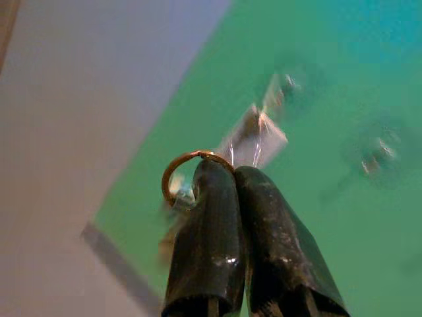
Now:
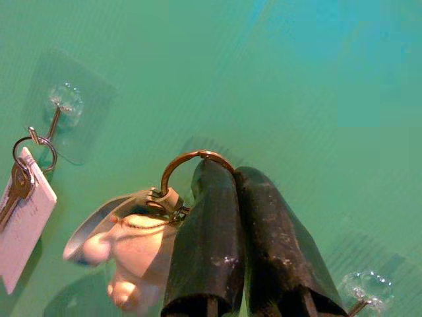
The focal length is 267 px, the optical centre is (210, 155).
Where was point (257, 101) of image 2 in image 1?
[417, 88]
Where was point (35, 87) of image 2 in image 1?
[249, 64]
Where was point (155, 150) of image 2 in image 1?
[333, 114]
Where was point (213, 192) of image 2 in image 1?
on the gripper
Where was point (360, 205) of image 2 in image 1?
out of view
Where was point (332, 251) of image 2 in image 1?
out of view
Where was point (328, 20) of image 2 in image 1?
out of view
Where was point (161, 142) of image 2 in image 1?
[339, 109]
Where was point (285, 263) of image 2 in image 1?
on the gripper
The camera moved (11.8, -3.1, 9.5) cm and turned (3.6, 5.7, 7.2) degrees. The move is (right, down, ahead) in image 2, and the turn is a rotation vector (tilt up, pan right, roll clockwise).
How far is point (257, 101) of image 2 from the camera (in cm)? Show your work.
In image 1: (417, 88)
Lens distortion: small
Corrected for the turn = (417, 88) rotated by (-3.6, -5.7, -7.2) degrees = (367, 88)
Shift in x = 367 - 257 = 110 px
Pixels from centre = 367 - 210 = 157 px
Depth = (focal length * move right - pixels from centre * move ahead) / shift = (267 * 11.8 - 157 * 9.5) / 110 = (3150.6 - 1491.5) / 110 = 1659.1 / 110 = 15.1 cm
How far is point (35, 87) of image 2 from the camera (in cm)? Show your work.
In image 1: (249, 64)
Lens distortion: small
Corrected for the turn = (249, 64) rotated by (-3.6, -5.7, -7.2) degrees = (211, 81)
Shift in x = 211 - 35 = 176 px
Pixels from centre = 211 - 210 = 1 px
Depth = (focal length * move right - pixels from centre * move ahead) / shift = (267 * 11.8 - 1 * 9.5) / 176 = (3150.6 - 9.5) / 176 = 3141.1 / 176 = 17.8 cm
